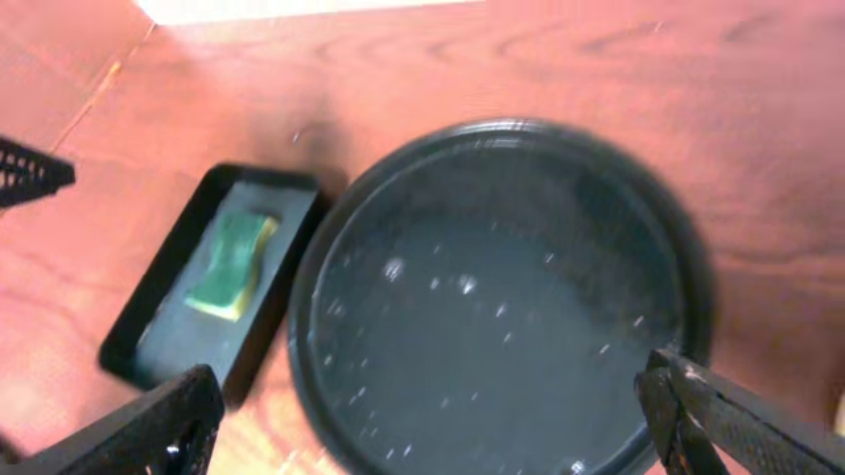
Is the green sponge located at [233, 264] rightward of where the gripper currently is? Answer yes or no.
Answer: No
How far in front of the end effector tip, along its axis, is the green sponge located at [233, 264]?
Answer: 340 millimetres
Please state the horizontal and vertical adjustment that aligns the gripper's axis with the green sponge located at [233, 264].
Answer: 206 millimetres left; 152 millimetres down
